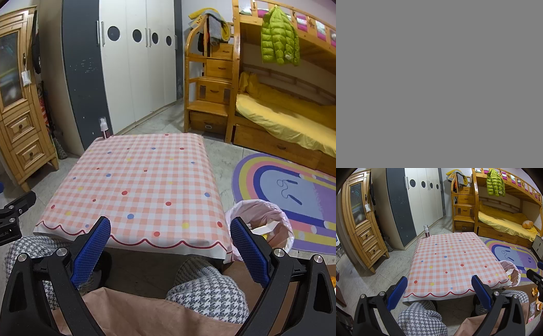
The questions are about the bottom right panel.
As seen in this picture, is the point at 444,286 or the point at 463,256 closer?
the point at 444,286

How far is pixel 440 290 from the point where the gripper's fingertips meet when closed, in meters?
0.168

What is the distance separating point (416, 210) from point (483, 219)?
123.3cm

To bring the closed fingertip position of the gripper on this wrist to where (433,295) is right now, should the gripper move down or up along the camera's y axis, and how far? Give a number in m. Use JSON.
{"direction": "down", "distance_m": 0.108}

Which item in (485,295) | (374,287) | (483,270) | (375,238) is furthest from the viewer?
(375,238)

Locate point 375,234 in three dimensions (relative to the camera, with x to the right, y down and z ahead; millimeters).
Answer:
(-889, -296, 817)

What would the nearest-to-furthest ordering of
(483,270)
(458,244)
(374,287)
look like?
(483,270) < (458,244) < (374,287)

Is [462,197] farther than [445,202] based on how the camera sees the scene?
No

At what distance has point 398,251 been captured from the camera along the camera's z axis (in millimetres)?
1294

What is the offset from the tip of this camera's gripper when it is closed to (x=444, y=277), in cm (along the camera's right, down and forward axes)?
(2.3, 5.5, 18.4)

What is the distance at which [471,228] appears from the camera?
1503mm

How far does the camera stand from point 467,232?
607 millimetres

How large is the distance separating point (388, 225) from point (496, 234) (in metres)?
1.912

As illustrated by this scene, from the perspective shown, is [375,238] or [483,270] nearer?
[483,270]

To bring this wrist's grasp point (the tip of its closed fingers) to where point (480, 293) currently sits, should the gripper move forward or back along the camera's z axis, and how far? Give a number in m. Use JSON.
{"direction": "back", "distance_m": 0.055}

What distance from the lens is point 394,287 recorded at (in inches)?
3.04

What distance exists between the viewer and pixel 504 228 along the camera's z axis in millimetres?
1035

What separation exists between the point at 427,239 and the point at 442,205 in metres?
2.299

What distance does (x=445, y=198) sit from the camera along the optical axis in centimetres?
231.8

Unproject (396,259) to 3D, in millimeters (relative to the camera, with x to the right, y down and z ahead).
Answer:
(-676, 66, 1121)

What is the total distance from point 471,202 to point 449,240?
1.788m

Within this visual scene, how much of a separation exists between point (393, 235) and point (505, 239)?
206.2cm

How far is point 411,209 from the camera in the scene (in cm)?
116.4

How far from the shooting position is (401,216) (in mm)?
998

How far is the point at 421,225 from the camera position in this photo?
1.557 meters

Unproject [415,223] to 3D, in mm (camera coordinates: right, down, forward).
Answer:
(-442, -602, 1364)

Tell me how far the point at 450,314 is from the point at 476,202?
62.29 inches
